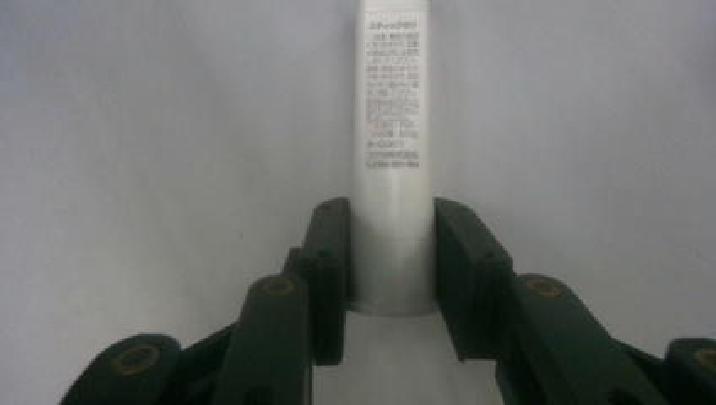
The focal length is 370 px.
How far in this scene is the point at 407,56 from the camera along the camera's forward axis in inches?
3.18

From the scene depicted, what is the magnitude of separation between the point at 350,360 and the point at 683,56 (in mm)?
131

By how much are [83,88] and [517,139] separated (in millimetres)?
144

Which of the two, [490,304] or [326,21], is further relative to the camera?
[326,21]

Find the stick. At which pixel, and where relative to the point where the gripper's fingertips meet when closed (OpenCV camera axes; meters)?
[392, 127], offset (-0.001, -0.025, -0.033)

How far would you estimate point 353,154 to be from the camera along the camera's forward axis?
83 mm

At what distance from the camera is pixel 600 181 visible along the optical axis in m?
0.105

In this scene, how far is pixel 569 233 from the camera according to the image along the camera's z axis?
10.6 cm

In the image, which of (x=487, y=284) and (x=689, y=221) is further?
(x=689, y=221)

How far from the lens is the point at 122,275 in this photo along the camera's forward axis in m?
0.122

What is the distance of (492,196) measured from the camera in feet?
0.356

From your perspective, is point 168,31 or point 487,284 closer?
point 487,284

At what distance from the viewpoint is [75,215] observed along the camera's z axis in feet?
0.407

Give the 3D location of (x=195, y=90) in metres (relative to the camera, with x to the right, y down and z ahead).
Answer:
(-0.053, -0.037, 0.120)

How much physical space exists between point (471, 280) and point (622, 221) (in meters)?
0.067

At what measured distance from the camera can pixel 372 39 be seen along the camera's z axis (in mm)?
82

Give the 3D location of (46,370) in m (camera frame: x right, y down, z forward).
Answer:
(-0.106, 0.057, 0.124)

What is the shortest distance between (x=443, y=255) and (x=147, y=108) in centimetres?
10.7
